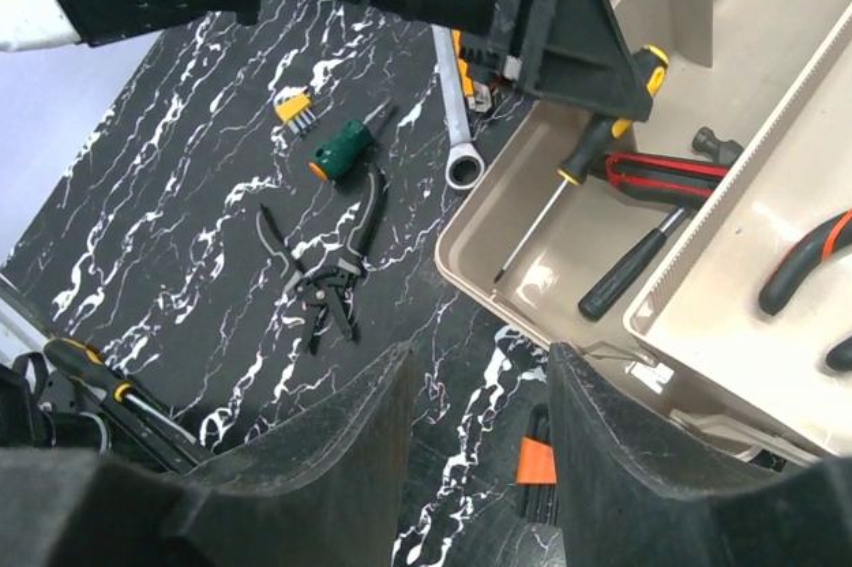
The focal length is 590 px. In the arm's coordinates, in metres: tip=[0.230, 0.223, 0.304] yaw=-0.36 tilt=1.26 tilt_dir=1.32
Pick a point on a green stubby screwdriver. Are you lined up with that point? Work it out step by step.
Green stubby screwdriver: at (334, 157)
Where the gripper would land, going straight down: (603, 447)
Offset right in the picture ≈ -0.210 m
Offset up in the picture ≈ 0.252 m
Picture right, in the arm's axes = (cos(yaw), sin(yaw)) = (cos(-0.36), sin(-0.36)) = (0.936, -0.352)
Picture up, in the arm's axes = (-sin(yaw), cos(yaw)) = (0.352, 0.936)
Move = offset right · picture right + offset up · picture up = -0.210 · (0.936, -0.352) + 0.252 · (0.352, 0.936) = (-0.108, 0.310) m
New position = tip + move = (0.230, 0.223) + (-0.108, 0.310) = (0.122, 0.533) m
Length of the move = √((-0.108)² + 0.310²) = 0.328 m
Lined up (within 0.02 m)? 0.328 ≥ 0.02, so no
